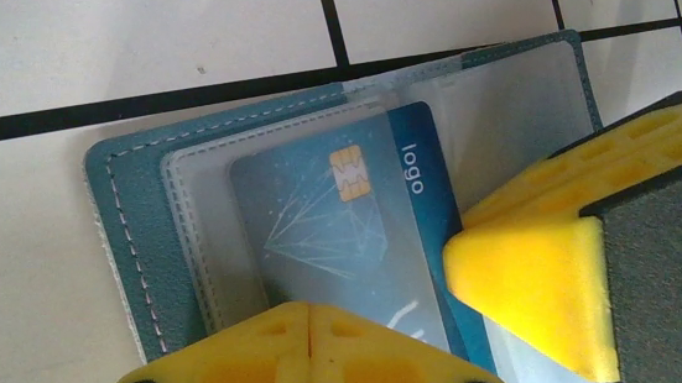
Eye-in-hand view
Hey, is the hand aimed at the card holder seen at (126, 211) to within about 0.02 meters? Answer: no
